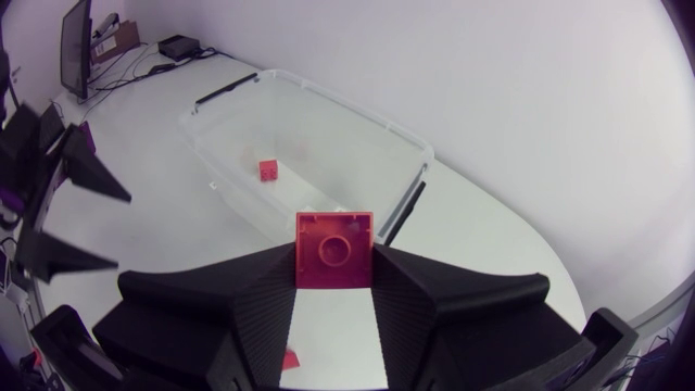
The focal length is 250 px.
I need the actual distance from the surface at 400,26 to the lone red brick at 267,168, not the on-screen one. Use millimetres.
approximately 384mm
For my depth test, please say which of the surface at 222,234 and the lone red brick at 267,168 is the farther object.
the lone red brick at 267,168
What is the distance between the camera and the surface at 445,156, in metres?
approximately 0.544m
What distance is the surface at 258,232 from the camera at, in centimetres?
approximately 37.1cm
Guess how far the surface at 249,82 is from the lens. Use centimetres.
approximately 32.3cm
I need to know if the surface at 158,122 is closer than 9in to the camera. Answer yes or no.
no
